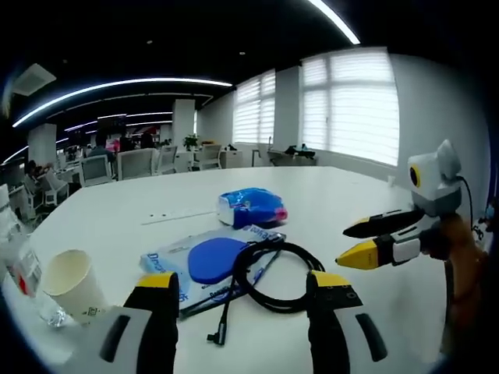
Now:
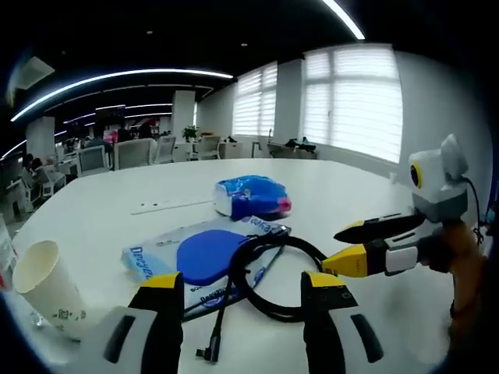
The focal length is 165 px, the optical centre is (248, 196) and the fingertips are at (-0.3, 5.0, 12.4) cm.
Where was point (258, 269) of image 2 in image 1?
[257, 269]
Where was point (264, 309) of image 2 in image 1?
[263, 303]
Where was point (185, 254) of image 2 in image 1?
[195, 258]
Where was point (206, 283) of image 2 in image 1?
[214, 281]
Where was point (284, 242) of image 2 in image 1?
[280, 247]
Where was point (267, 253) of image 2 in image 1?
[265, 257]
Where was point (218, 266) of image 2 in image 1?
[223, 268]
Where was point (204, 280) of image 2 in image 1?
[212, 279]
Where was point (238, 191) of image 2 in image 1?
[239, 202]
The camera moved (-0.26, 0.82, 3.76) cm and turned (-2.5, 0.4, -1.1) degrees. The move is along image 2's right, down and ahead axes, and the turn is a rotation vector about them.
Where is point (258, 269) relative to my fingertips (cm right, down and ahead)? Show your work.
In image 1: (257, 269)
Lens distortion: small
With the camera's turn undone = (257, 269) rotated by (2.5, -0.4, 1.1) degrees = (254, 261)
Parallax in y = 261 - 269 = -8 px, too small to triangulate
Depth by eye: about 18.4 cm
Right of the camera: about 1.2 cm
Down from the camera: about 8.8 cm
From the fingertips = (right, down, depth) - fingertips = (1.2, 8.8, 18.4) - (-0.3, 5.0, 12.4) = (1.5, 3.8, 6.0) cm
Would the fingertips close on that exact spot? no
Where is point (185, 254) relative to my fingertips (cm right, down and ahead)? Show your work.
In image 1: (195, 258)
Lens distortion: small
With the camera's turn undone = (195, 258) rotated by (2.5, -0.4, 1.1) degrees = (193, 249)
Parallax in x = 193 - 185 = 8 px, too small to triangulate
Depth by eye: about 18.5 cm
Right of the camera: about -7.9 cm
Down from the camera: about 7.2 cm
From the fingertips = (right, down, depth) - fingertips = (-7.9, 7.2, 18.5) - (-0.3, 5.0, 12.4) = (-7.6, 2.2, 6.1) cm
Would the fingertips close on that exact spot? no
